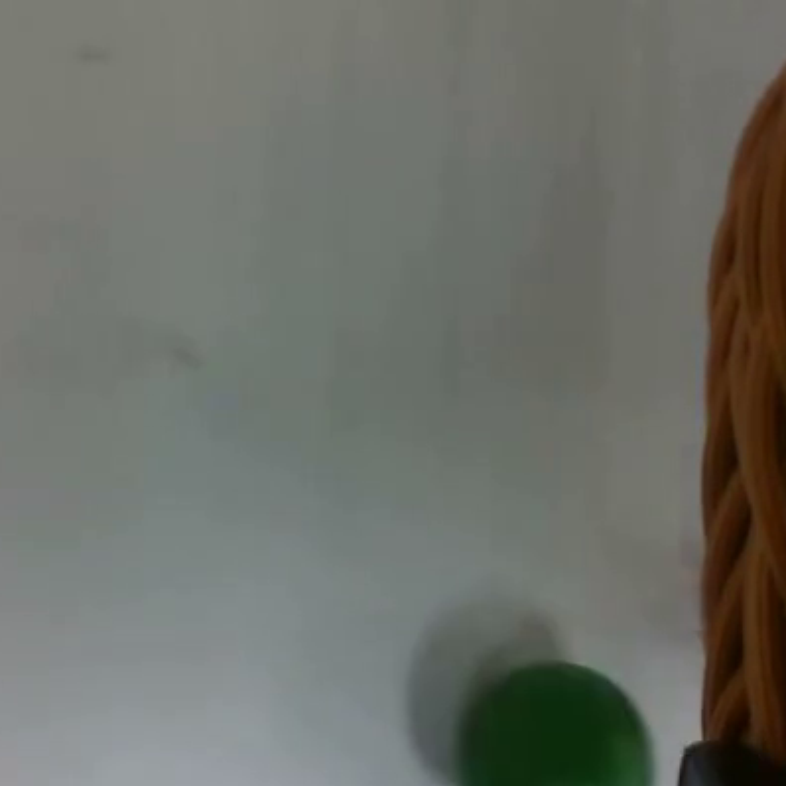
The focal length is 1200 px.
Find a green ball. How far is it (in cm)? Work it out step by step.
Pixel: (554, 763)
Edge pixels: (458, 763), (651, 763)
Size in pixels = 651 - 458 = 193 px
Physical size: about 4.1 cm
Distance from the camera = focal length * physical size / size in pixels = 1200 * 4.1 / 193 = 25.5 cm
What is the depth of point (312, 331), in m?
0.255
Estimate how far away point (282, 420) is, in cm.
25.4
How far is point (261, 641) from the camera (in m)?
0.258
